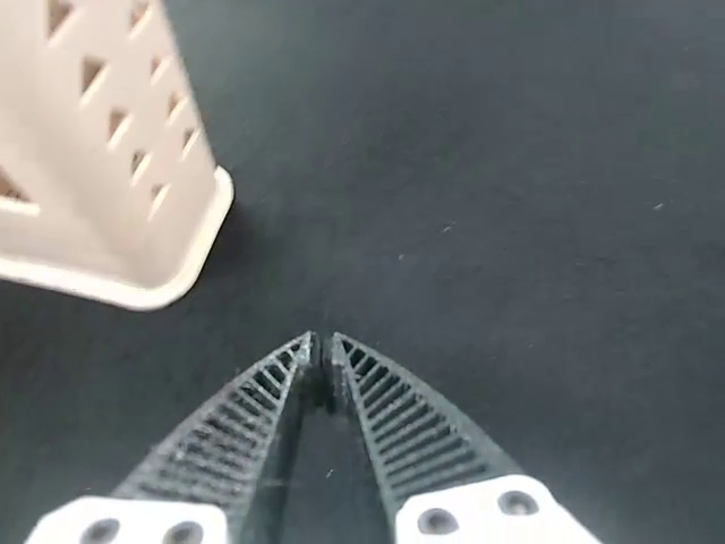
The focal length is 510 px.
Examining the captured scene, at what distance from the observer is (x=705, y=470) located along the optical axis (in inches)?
7.03

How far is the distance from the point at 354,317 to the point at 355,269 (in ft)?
0.069

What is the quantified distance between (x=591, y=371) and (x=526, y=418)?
33mm

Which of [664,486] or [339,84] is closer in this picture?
[664,486]

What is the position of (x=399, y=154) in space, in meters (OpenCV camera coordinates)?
(0.020, -0.050, 0.235)

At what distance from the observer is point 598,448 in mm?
182

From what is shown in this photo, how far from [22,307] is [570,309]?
21.9 centimetres

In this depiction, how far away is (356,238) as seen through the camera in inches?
8.46

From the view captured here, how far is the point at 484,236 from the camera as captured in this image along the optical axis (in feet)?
0.709

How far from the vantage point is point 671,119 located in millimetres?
247

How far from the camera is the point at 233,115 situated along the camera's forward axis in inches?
9.64

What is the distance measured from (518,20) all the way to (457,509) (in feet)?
0.882

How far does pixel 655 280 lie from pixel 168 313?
197 millimetres

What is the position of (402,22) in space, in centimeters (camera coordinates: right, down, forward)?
(2.5, -12.9, 27.5)

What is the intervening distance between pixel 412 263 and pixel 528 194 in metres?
0.062

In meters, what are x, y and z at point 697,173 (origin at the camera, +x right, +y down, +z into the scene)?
(0.156, -0.042, 0.236)

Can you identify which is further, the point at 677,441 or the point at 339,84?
the point at 339,84

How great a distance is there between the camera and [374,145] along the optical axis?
23.7cm

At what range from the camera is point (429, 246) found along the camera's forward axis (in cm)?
21.3

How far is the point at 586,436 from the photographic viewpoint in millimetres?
184
